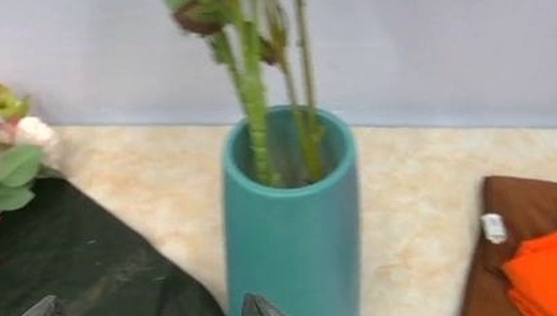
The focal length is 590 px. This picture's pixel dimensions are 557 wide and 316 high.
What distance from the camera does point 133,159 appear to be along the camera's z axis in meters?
0.62

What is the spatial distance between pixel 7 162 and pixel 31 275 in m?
0.12

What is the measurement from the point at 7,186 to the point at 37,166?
0.04 meters

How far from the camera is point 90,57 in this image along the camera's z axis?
24.40 inches

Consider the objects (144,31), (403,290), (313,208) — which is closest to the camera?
(313,208)

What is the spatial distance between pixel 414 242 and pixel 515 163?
136 mm

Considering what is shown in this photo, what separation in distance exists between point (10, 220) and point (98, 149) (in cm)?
12.5

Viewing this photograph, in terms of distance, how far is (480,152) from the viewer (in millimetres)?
609

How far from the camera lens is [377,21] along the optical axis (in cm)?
57.7

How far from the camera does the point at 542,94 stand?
621 mm

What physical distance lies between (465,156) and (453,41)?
0.11 m

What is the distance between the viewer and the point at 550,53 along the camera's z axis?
0.59 m

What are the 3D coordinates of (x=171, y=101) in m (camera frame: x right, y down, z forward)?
(-0.120, -0.063, 0.653)

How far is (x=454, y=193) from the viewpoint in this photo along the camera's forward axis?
1.889 ft

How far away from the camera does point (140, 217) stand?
565mm

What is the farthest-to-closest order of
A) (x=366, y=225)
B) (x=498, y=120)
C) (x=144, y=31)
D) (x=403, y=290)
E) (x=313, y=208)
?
(x=498, y=120)
(x=144, y=31)
(x=366, y=225)
(x=403, y=290)
(x=313, y=208)

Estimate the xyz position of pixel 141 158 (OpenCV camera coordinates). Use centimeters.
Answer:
(-14.7, -0.1, 62.1)

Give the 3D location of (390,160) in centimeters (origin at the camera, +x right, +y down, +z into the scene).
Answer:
(10.7, 0.4, 60.6)

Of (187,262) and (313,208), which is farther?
(187,262)

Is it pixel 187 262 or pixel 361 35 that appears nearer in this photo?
pixel 187 262

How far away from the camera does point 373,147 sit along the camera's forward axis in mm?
620

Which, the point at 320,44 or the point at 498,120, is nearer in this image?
the point at 320,44

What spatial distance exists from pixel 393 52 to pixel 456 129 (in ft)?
0.34
